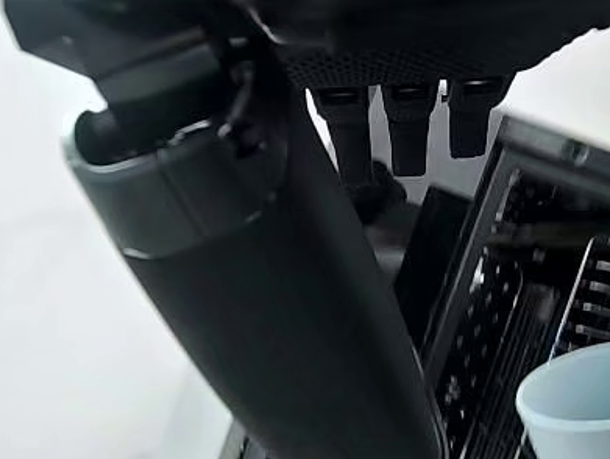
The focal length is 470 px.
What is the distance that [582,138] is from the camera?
0.279m

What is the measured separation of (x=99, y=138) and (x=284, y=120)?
0.022 meters

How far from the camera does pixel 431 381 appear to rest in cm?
30.0

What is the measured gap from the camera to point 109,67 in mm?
56

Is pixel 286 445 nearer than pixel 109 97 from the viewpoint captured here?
No

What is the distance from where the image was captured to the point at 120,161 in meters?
0.059

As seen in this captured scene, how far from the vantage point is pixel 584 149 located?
28.0cm

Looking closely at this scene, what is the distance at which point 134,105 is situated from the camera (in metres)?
0.057

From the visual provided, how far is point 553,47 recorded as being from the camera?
6.2 cm

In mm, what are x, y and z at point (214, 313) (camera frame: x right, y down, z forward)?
(-12, 11, 66)

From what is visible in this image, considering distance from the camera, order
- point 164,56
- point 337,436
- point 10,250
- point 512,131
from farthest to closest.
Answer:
1. point 10,250
2. point 512,131
3. point 337,436
4. point 164,56

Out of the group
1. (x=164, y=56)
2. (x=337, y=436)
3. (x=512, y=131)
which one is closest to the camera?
(x=164, y=56)

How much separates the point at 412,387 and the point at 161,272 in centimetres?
4.7

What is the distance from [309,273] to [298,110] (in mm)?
22

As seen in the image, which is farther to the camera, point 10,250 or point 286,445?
point 10,250

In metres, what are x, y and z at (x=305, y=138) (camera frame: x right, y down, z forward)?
(0.000, -0.012, 0.064)

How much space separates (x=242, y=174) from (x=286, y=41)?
1.9 cm

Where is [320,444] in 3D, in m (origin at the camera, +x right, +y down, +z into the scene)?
(0.003, 0.036, 0.080)

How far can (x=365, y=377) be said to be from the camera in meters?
0.075

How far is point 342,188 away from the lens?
0.071m

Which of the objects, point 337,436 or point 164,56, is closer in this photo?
point 164,56

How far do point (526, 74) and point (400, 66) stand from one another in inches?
9.69

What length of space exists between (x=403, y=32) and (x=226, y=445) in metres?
0.270
